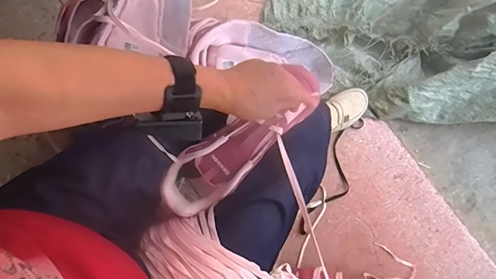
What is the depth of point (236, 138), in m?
0.45
